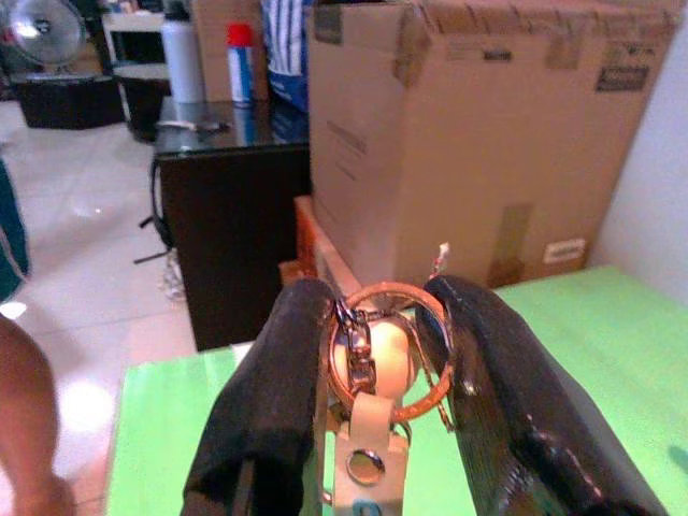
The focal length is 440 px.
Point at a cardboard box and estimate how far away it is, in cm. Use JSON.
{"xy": [474, 124], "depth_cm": 44.8}
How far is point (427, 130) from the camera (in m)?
0.434
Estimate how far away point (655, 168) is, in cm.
53.0
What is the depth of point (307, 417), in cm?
5.8
